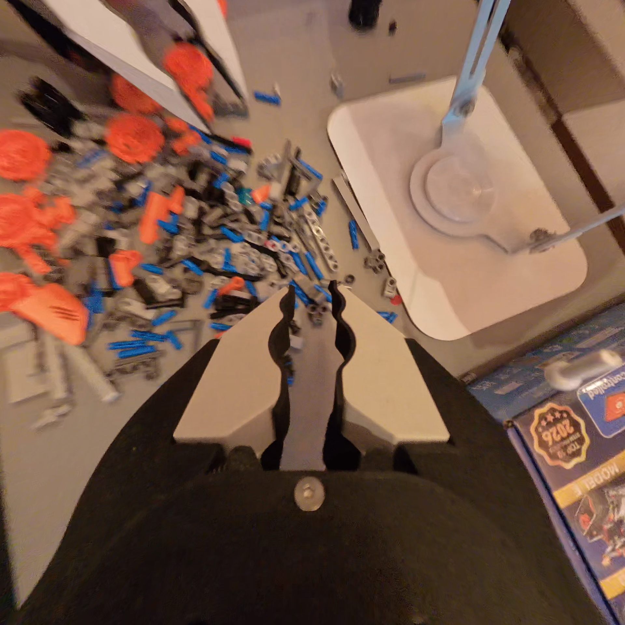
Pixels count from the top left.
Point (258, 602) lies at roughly 0.038 meters from the camera.
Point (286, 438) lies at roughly 0.181 meters from the camera.
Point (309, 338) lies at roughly 0.197 meters from the camera.
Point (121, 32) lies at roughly 0.124 meters from the camera.
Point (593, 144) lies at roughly 0.256 meters from the camera.
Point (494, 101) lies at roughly 0.256 meters from the camera.
